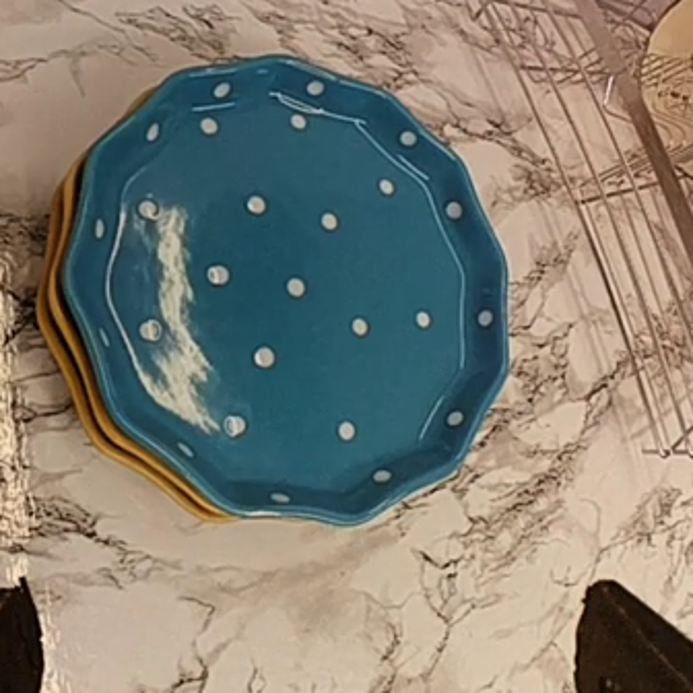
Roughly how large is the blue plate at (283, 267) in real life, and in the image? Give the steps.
Actual size ≈ 19.3 cm
Edge pixels: (207, 69), (374, 515)
Apparent size = √((374 - 207)² + (515 - 69)²) = 476 px
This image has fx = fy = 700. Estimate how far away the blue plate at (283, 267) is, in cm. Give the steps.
Depth = focal length × actual size / apparent size = 700 × 19.3 / 476 = 28.4 cm
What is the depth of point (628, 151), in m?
0.592
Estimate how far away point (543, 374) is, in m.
0.424
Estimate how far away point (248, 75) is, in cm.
29.4
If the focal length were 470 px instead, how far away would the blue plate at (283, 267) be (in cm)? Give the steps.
Depth = focal length × actual size / apparent size = 470 × 19.3 / 476 = 19.1 cm
